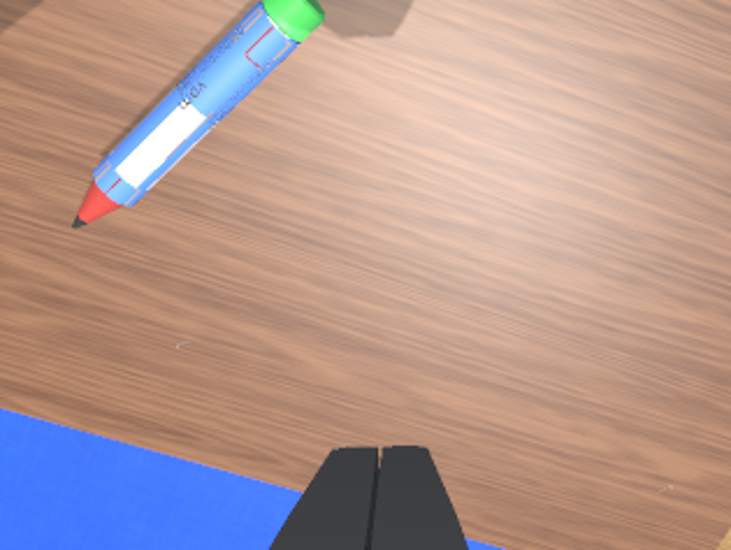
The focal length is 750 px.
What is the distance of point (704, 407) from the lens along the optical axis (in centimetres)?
30.6

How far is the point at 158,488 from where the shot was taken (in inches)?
13.91

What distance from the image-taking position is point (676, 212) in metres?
0.275

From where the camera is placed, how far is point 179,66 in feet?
0.903

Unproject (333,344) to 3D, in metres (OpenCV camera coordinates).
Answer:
(-0.013, 0.029, 0.313)

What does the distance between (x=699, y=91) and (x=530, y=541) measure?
213 mm

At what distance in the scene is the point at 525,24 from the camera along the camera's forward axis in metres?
0.256

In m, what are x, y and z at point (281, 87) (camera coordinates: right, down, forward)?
(-0.029, -0.066, 0.274)

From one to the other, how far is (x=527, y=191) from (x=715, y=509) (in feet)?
0.583

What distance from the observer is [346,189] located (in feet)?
0.938

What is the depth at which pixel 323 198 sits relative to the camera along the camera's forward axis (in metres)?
0.288

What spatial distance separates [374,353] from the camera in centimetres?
31.3
